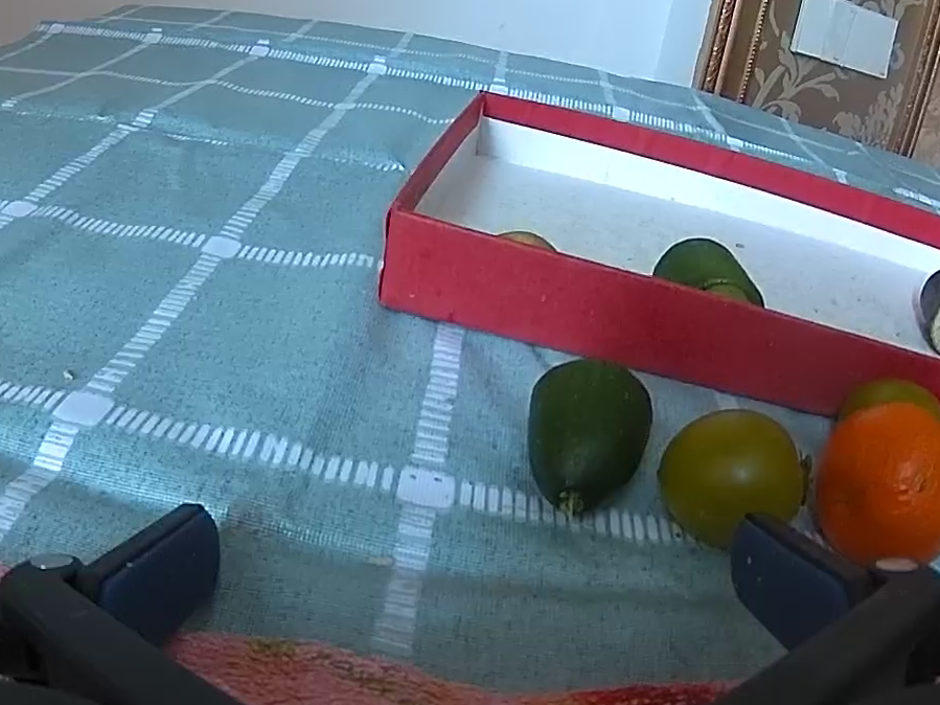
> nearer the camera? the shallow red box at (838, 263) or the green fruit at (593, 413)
The green fruit
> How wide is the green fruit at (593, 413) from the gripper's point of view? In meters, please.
Around 0.029 meters
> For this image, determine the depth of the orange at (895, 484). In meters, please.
Around 0.165 meters
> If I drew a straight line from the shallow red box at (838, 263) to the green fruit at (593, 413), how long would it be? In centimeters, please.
Around 25.1 centimeters
